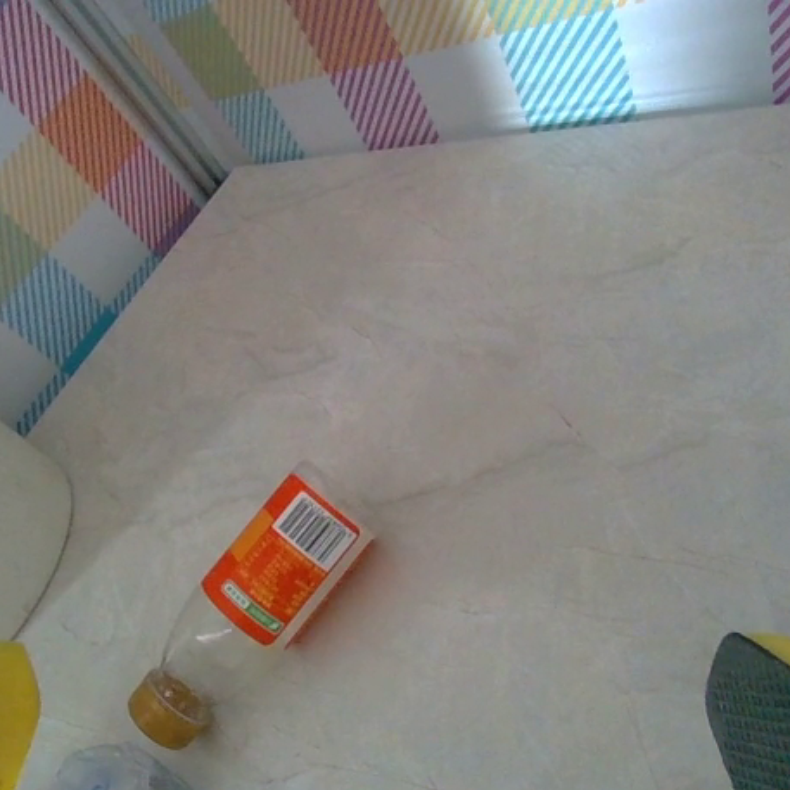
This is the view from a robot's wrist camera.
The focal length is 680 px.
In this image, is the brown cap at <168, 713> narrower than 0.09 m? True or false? True
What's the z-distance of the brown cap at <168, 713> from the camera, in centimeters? 34.3 cm
